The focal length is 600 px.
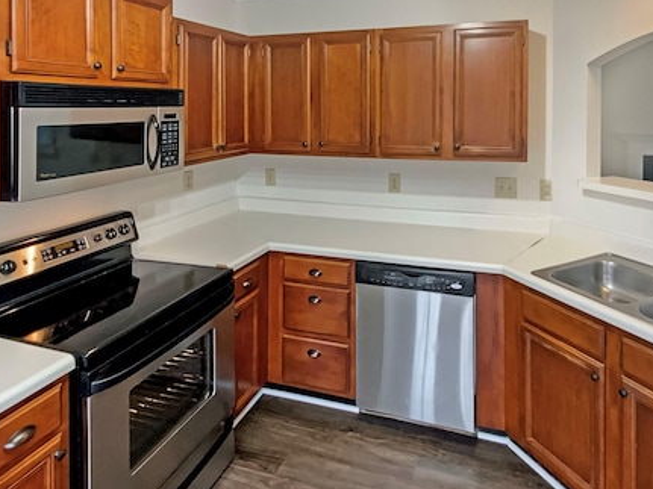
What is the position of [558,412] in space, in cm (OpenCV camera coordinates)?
(98, 71, 242)

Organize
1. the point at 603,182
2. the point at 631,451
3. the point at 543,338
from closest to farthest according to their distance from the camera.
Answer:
the point at 631,451 → the point at 543,338 → the point at 603,182

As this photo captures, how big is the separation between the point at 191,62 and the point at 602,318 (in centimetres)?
224

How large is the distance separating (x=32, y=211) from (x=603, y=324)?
2.25m

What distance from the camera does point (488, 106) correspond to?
9.95 feet

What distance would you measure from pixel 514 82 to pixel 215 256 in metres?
1.71

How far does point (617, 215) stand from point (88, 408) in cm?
245

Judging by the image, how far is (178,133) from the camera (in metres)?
2.71

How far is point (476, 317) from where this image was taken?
2.85 metres

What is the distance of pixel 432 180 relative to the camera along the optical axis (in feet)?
11.8

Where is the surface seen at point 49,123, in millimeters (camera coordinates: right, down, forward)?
(-885, -384, 2026)

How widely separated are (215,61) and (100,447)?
2.11 m

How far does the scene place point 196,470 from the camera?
244cm

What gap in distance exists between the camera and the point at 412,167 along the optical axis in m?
3.64

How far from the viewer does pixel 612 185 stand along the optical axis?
2861 mm

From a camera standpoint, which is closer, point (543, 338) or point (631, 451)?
point (631, 451)

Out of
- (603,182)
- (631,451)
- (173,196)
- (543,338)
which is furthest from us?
(173,196)

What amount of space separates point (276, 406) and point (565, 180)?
2.02m

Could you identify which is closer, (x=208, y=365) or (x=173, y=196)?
(x=208, y=365)

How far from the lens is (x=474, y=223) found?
3.50 metres

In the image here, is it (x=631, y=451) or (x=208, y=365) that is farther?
(x=208, y=365)

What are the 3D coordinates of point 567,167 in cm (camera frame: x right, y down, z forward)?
(130, -41, 316)

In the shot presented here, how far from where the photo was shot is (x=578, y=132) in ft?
10.1
